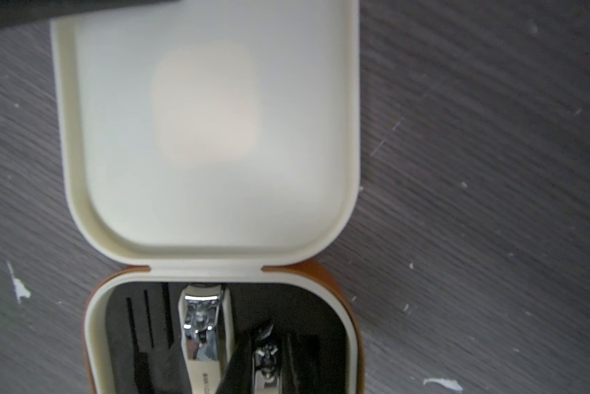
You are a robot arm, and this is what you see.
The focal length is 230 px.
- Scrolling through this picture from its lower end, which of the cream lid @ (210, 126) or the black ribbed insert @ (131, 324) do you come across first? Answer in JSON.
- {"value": "the black ribbed insert"}
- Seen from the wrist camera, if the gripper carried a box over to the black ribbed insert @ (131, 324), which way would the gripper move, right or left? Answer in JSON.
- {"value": "left"}
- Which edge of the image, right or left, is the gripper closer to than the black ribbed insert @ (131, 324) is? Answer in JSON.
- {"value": "right"}
